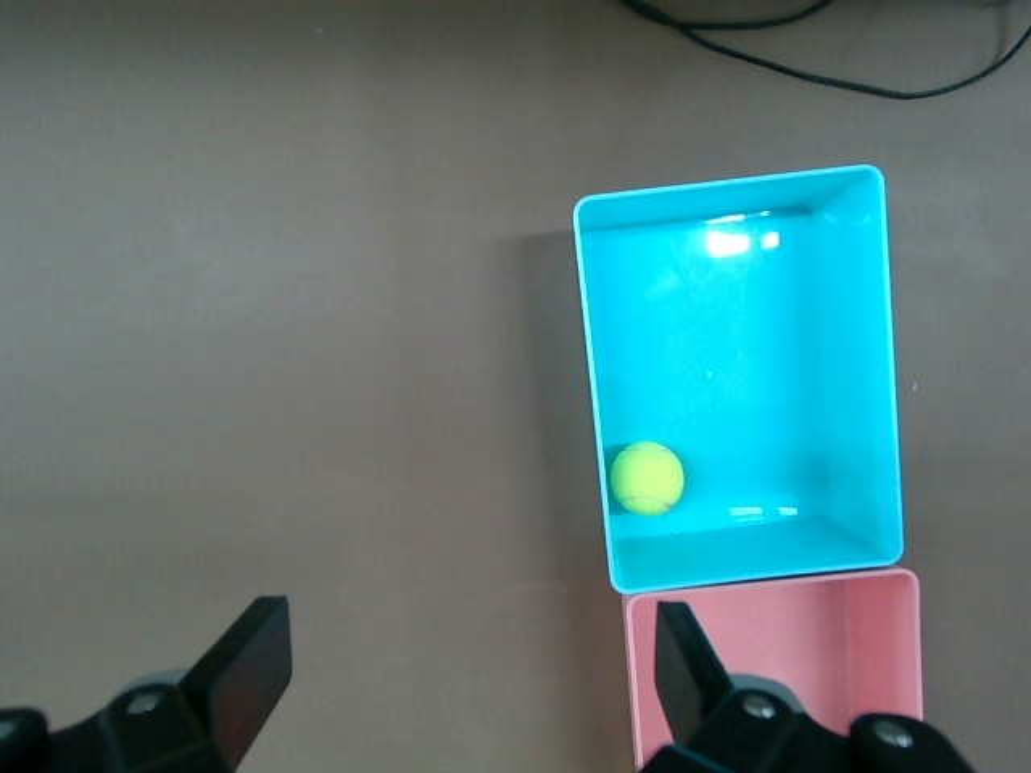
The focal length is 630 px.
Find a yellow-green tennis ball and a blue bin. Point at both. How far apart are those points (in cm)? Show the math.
Yellow-green tennis ball: at (646, 479), depth ~ 54.1 cm
Blue bin: at (735, 297), depth ~ 58.4 cm
Offset in the image plane ~ 18.8 cm
Depth offset = 58.4 - 54.1 = 4.3 cm
Straight-line distance = sqrt(offset in the image plane**2 + depth offset**2) = sqrt(18.8**2 + 4.3**2) = 19.3 cm
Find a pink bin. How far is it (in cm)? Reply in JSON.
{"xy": [835, 636], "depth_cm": 61.1}
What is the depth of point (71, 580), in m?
0.612
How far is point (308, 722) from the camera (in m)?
0.625
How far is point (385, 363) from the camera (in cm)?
59.1
